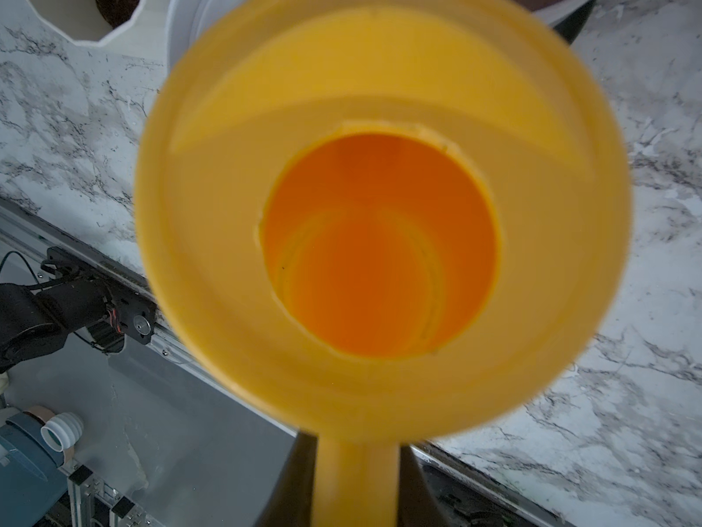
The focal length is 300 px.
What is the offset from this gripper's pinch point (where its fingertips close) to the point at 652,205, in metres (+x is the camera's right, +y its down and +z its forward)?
(0.228, -0.092, 0.138)

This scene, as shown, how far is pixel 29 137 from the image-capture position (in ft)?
1.27

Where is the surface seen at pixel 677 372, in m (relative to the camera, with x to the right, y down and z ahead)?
(0.280, 0.087, 0.262)

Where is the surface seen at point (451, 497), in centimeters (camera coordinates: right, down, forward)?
(11.5, 25.3, 34.6)

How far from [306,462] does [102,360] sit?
0.61 metres

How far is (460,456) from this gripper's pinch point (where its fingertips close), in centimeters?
32.4

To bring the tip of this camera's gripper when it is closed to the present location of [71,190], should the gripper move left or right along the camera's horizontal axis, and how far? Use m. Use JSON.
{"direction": "left", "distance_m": 0.391}

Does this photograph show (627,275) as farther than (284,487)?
Yes

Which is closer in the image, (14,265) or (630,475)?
(630,475)

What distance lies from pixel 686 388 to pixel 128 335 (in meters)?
0.64

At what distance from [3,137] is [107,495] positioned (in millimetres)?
661

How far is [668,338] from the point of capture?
10.08 inches

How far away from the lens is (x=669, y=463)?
11.28 inches

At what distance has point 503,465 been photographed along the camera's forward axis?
0.34m

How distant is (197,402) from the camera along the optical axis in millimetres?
448

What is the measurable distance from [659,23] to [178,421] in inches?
26.95

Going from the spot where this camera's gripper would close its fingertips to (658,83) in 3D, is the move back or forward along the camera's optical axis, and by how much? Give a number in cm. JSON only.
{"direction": "forward", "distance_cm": 11.6}

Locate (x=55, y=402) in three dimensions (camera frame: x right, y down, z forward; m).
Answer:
(-0.596, 0.261, 0.573)

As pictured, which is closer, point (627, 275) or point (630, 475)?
point (627, 275)

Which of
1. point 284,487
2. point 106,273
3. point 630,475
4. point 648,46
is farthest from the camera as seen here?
point 106,273

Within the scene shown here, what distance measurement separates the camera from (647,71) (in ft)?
0.69

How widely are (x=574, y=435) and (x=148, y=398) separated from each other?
1.945 ft

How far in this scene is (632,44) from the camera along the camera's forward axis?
0.21 metres

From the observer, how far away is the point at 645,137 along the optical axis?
0.22m

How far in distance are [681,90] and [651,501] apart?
1.149 feet

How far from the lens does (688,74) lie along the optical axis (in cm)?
20.6

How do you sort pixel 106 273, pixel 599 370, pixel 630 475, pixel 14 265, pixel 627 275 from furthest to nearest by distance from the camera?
pixel 14 265 → pixel 106 273 → pixel 630 475 → pixel 599 370 → pixel 627 275
